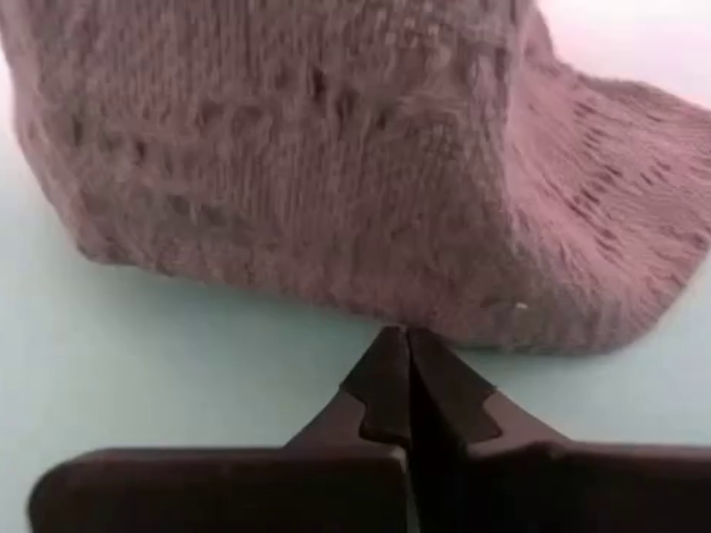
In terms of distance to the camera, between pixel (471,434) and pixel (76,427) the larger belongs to pixel (76,427).
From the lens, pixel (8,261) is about 16 cm away.
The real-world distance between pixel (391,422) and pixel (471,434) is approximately 1 cm.
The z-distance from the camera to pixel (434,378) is 8 cm.
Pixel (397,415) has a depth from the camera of 7 cm.
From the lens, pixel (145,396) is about 13 cm away.
